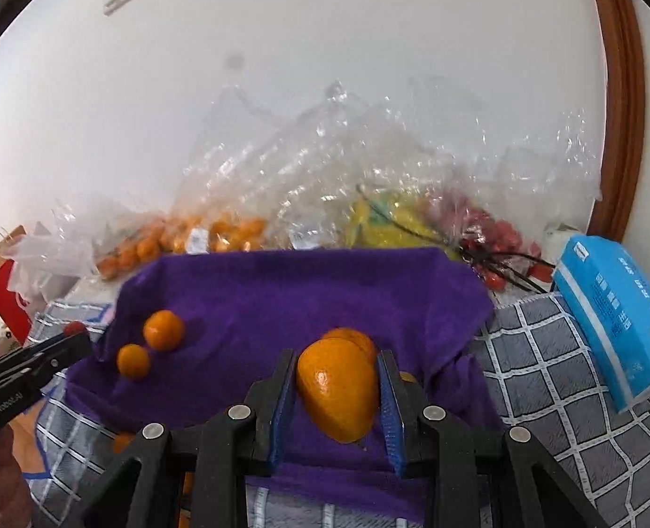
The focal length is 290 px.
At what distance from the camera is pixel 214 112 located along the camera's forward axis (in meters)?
0.293

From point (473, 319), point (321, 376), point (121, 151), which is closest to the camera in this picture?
point (321, 376)

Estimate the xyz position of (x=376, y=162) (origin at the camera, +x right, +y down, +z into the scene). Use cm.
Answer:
(5.2, -10.4, 28.2)

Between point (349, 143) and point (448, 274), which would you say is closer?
point (448, 274)

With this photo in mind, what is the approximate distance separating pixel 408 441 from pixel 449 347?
0.124 meters

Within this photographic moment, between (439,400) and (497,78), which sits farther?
(497,78)

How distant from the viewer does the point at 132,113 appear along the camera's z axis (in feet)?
1.210

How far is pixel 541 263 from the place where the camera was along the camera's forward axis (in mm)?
249

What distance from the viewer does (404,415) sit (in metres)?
0.073

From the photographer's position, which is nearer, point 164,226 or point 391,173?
point 391,173

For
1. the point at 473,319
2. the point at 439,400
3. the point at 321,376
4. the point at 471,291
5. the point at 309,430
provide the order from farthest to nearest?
1. the point at 471,291
2. the point at 473,319
3. the point at 309,430
4. the point at 439,400
5. the point at 321,376

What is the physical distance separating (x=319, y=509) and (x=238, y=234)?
1.020 ft

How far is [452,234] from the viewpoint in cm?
26.9

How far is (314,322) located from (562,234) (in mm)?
361

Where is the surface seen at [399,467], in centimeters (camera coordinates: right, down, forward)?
(1.9, 5.3, 6.0)

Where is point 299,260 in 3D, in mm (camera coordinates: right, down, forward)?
(-26, -4, 290)

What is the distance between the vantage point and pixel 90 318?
0.302 meters

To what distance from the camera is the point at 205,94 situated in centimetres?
35.1

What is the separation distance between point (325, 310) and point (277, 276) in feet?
0.224

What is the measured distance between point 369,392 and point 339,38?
0.396m

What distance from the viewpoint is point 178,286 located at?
12.36 inches

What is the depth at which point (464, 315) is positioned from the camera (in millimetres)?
195

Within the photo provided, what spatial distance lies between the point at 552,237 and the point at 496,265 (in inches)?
5.18
